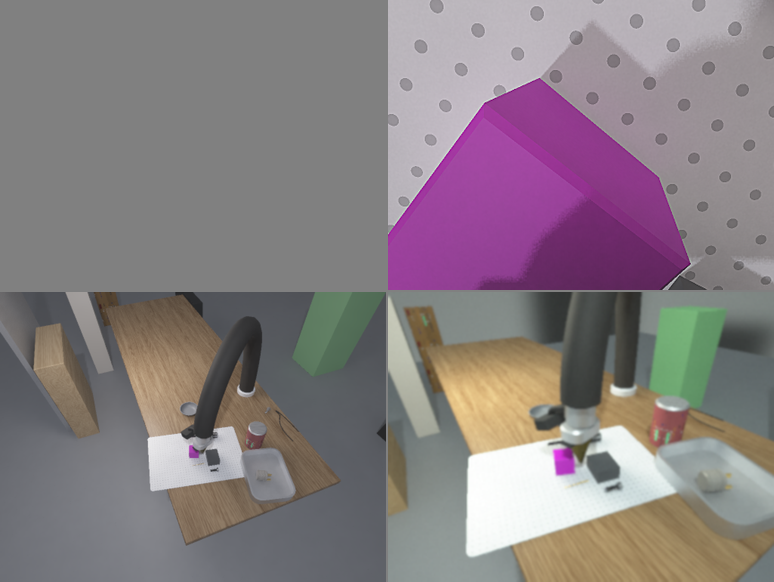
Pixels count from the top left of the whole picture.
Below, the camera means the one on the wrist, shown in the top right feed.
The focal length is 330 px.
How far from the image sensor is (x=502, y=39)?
0.084 m

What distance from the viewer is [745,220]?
0.092m

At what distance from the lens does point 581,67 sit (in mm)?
84

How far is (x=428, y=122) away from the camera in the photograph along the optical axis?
91 millimetres

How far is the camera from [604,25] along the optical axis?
0.081m

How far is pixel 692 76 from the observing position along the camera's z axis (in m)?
0.082

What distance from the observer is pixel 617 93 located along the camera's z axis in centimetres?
8.5

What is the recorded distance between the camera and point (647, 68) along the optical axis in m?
0.082

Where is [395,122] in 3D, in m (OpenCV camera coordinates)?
(-0.048, -0.006, 0.092)
